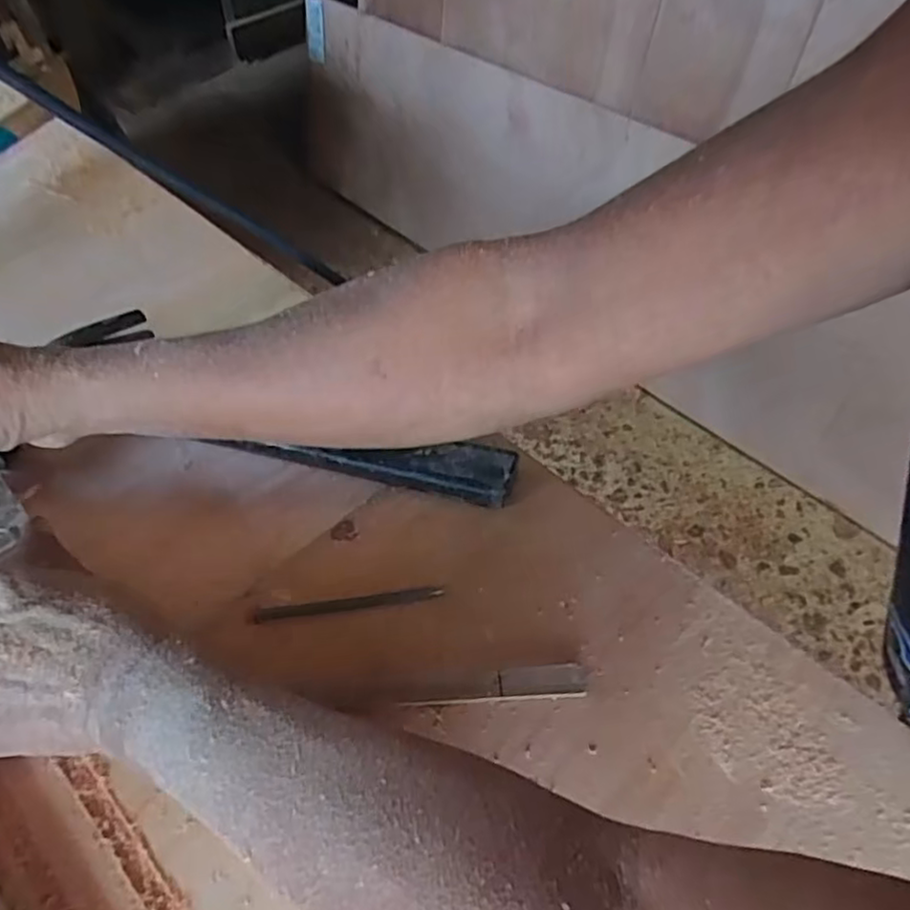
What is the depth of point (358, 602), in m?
0.355
